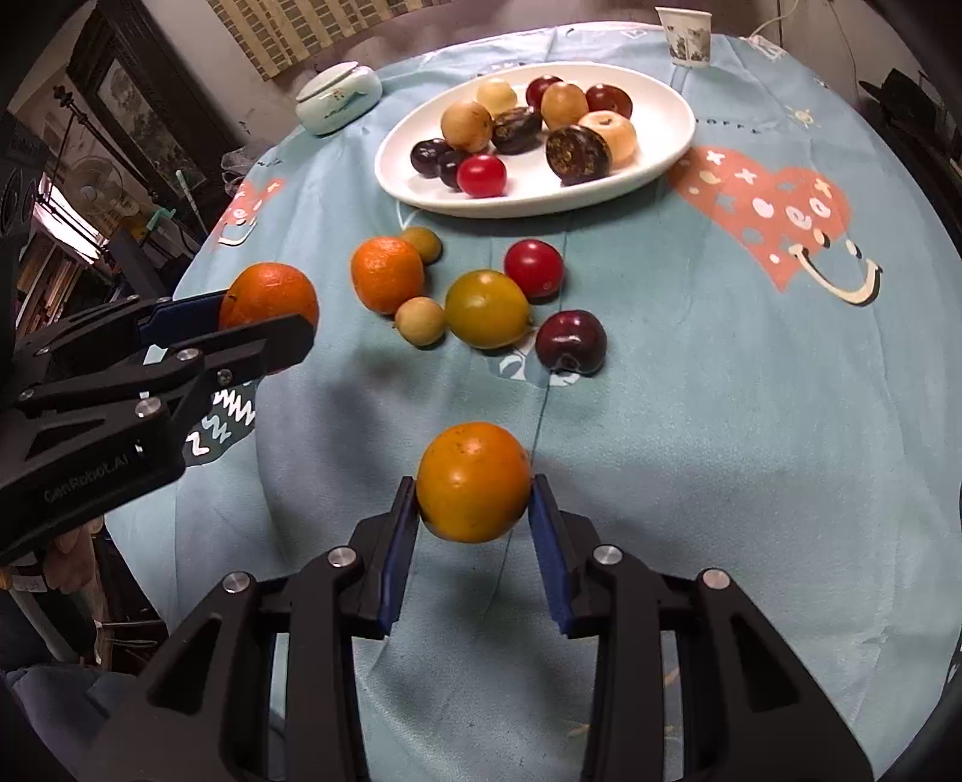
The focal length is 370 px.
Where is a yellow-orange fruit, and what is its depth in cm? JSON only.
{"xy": [474, 481], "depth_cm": 9.9}
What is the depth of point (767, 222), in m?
0.159
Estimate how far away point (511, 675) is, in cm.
11.9
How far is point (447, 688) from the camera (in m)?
0.122
